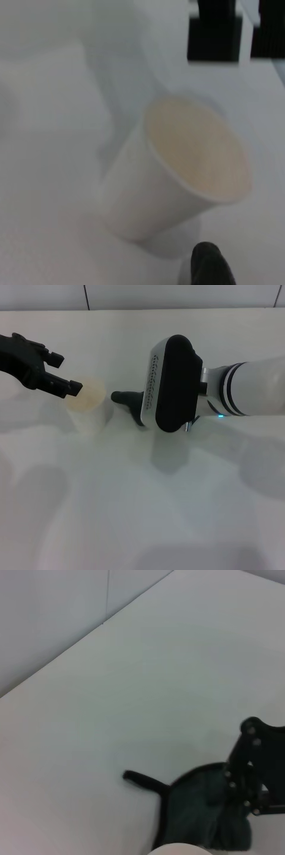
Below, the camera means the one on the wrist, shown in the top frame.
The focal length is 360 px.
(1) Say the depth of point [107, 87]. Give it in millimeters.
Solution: 327 mm
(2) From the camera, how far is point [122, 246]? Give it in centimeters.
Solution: 24.2 cm
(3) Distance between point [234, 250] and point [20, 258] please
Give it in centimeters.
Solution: 17.4 cm
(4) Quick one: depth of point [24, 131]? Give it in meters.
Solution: 0.252 m
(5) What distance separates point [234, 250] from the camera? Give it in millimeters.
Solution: 297 mm
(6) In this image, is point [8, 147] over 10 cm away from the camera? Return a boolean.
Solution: true
